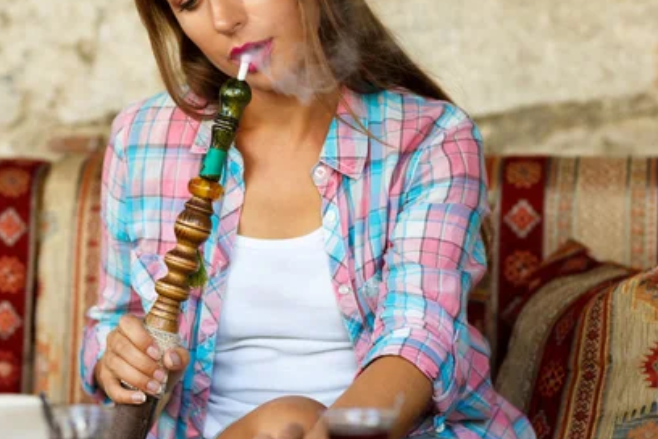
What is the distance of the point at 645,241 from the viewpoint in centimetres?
259

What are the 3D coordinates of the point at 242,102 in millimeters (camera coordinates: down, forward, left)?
(-163, 1816, 120)

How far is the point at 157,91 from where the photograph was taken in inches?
121

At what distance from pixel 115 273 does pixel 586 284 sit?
861mm

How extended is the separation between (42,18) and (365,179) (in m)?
1.37

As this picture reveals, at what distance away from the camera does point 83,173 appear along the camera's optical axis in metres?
2.74

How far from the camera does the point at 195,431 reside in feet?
6.60

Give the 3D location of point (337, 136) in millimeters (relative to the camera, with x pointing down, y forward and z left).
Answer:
(-131, 2063, -14)

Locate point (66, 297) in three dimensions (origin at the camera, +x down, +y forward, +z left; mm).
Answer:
(162, 2691, 543)

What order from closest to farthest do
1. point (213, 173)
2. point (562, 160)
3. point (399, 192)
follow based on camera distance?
point (213, 173) < point (399, 192) < point (562, 160)

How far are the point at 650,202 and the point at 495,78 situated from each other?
55 centimetres

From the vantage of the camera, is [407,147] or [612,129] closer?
[407,147]

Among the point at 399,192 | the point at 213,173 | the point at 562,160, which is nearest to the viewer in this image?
the point at 213,173

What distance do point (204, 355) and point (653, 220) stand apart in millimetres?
1032

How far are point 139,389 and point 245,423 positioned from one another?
16 centimetres

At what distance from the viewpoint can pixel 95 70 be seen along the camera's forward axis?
10.2 ft

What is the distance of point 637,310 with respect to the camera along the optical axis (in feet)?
7.32

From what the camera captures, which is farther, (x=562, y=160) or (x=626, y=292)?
(x=562, y=160)

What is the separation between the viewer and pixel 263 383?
1.99 metres

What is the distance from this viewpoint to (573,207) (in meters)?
2.62

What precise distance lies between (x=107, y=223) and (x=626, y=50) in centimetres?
134

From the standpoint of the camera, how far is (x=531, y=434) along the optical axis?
2015 mm

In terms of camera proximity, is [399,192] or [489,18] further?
[489,18]
